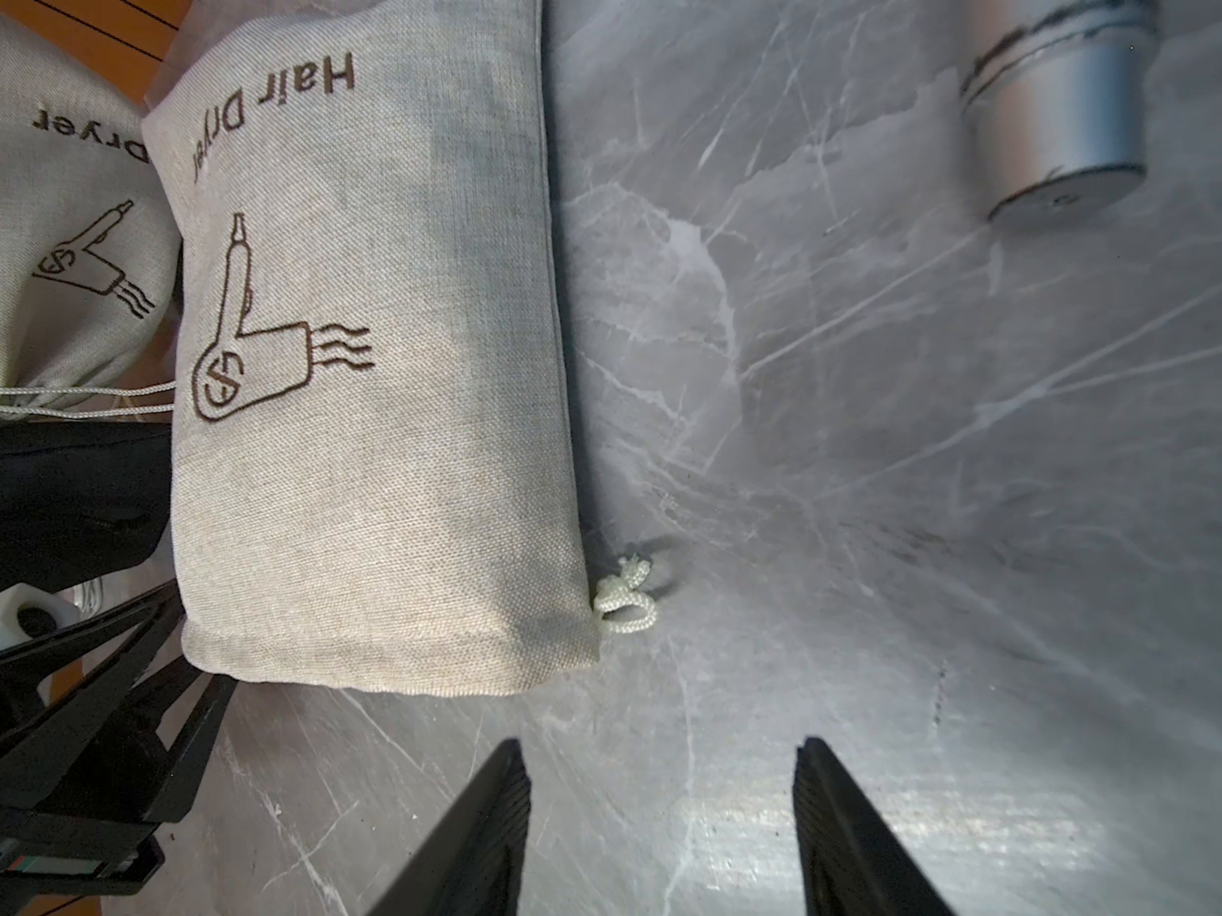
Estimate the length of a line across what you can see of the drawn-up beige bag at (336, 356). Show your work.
Physical size ~ 13.1 cm
Opposite edges: (177, 372), (558, 336)
Apparent size = sqrt((558 - 177)**2 + (372 - 336)**2) = 383 px
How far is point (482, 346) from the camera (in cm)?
16.1
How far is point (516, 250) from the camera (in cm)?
17.3
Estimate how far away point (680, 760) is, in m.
0.167
